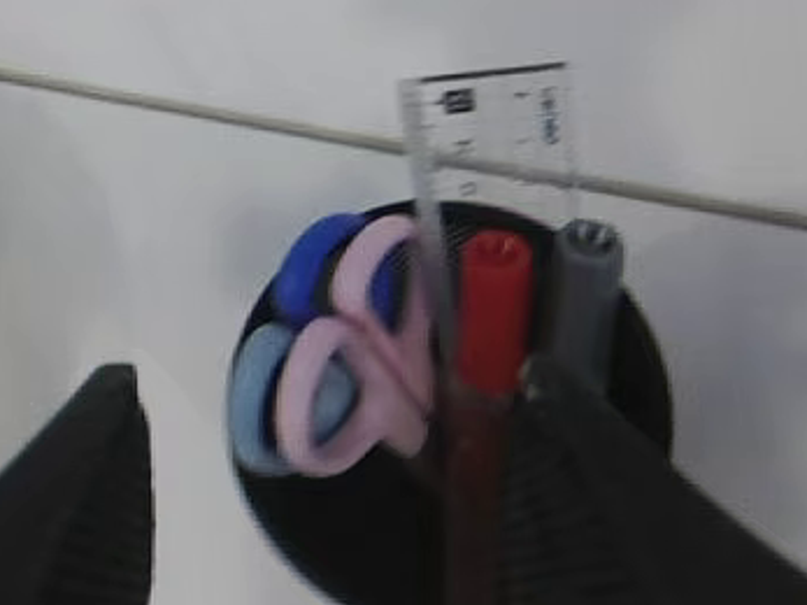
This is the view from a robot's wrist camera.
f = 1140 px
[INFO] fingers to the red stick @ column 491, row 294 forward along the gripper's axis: 8 cm.
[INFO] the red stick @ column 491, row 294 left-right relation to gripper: Right.
